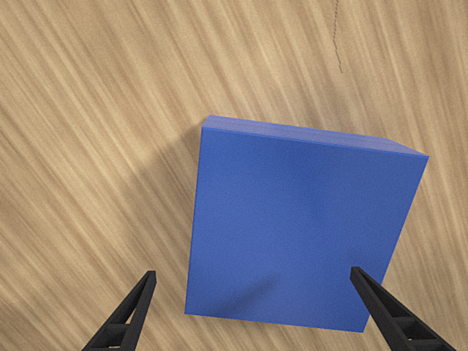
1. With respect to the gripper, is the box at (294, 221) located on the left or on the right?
right
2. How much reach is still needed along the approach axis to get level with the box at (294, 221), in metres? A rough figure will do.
0.02 meters
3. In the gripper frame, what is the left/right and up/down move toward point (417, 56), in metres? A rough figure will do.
0.08 meters to the right, 0.08 meters up
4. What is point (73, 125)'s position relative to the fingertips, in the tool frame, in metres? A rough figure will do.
0.09 meters to the left, 0.05 meters up, 0.06 meters forward
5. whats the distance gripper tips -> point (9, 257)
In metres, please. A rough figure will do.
0.17 meters
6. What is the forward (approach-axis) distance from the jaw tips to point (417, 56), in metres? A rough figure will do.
0.06 meters
